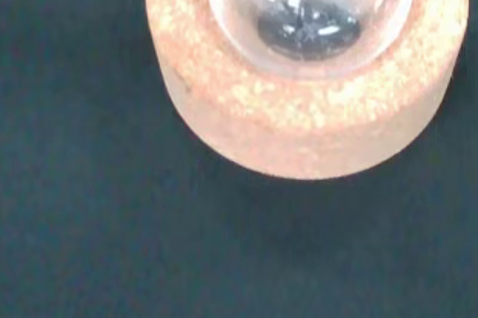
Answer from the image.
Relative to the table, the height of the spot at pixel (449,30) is 29 millimeters.
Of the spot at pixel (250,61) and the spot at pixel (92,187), the spot at pixel (92,187) is lower.
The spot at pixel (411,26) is 30 millimeters above the table.
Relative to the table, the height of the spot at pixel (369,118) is 27 millimeters.
